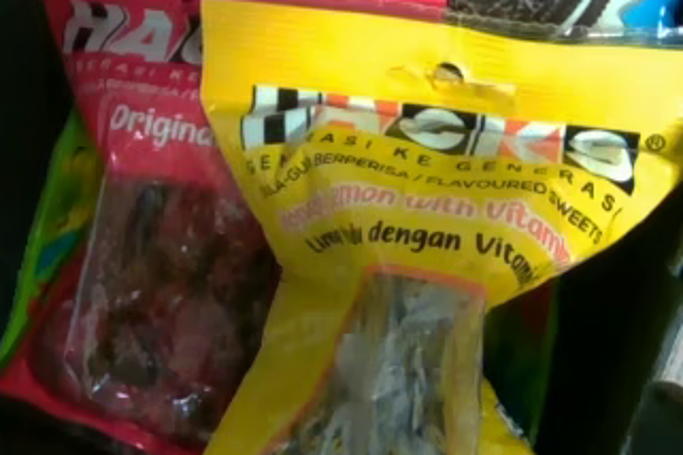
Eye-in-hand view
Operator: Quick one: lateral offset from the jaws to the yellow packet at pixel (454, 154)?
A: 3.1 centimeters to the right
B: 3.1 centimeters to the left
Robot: A
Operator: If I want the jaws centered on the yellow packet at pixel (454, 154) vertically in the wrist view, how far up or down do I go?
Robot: 1.4 centimeters up.
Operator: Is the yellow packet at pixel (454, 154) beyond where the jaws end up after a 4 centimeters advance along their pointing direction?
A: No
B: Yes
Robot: B
